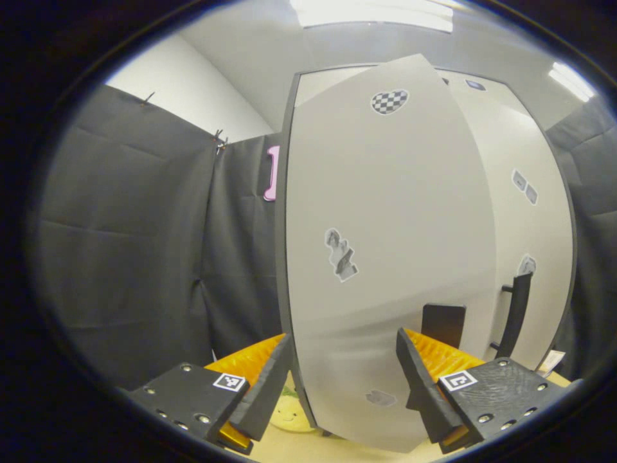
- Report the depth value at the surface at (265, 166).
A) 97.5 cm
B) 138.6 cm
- A) 97.5 cm
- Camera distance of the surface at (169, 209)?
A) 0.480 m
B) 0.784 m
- B) 0.784 m
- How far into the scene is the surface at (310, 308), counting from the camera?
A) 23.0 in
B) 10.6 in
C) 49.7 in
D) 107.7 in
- B) 10.6 in
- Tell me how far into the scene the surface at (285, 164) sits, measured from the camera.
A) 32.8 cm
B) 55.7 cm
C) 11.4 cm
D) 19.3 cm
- A) 32.8 cm
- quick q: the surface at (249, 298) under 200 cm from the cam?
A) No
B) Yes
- B) Yes
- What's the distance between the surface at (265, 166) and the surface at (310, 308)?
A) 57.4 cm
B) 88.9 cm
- B) 88.9 cm
